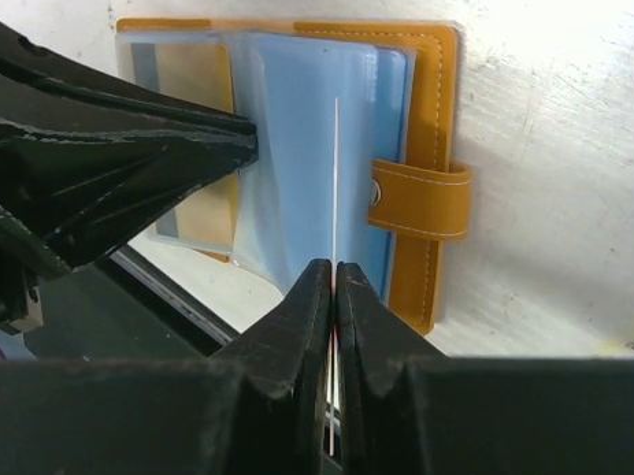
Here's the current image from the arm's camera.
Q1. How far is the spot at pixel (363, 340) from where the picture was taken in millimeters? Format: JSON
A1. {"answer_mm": 89}

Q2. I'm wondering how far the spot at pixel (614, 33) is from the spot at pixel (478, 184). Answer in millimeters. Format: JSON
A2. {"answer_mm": 56}

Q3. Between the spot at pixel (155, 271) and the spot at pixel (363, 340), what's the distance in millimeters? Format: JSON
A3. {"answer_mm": 235}

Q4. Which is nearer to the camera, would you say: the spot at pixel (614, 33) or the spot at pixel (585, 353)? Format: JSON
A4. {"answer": "spot at pixel (614, 33)"}

